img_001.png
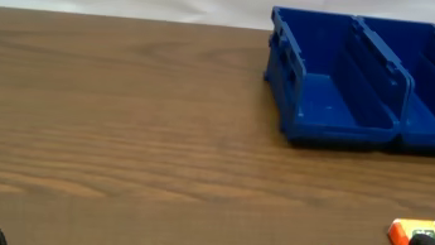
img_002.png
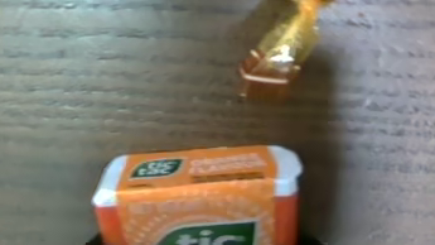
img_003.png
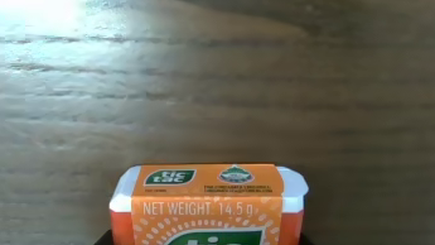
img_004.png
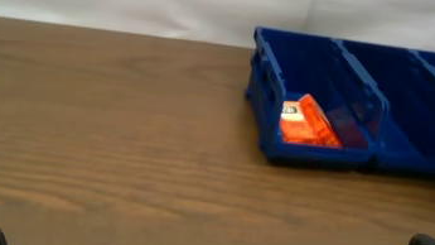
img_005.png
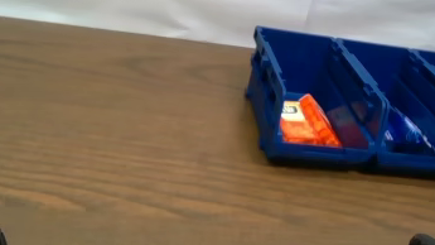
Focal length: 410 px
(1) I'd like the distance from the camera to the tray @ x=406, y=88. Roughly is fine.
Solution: The tray @ x=406, y=88 is at a depth of 49 centimeters.
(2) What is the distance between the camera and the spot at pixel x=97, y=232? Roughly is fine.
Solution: The distance from the camera to the spot at pixel x=97, y=232 is 30 centimeters.
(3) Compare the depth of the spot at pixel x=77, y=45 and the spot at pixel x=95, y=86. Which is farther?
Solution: For the spot at pixel x=77, y=45 versus the spot at pixel x=95, y=86, the deeper object is the spot at pixel x=77, y=45.
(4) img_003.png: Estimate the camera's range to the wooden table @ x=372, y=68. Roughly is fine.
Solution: The distance between the lens and the wooden table @ x=372, y=68 is 9 centimeters.
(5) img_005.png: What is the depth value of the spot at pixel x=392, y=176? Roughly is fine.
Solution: The distance from the camera to the spot at pixel x=392, y=176 comes out to 42 centimeters.
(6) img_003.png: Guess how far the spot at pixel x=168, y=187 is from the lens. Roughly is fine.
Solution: The range from the camera to the spot at pixel x=168, y=187 is 8 centimeters.
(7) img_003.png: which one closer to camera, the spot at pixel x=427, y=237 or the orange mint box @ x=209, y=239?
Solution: Comparing the spot at pixel x=427, y=237 with the orange mint box @ x=209, y=239, the nearer to the camera is the orange mint box @ x=209, y=239.
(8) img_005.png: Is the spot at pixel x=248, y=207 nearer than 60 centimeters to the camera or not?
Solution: Yes.
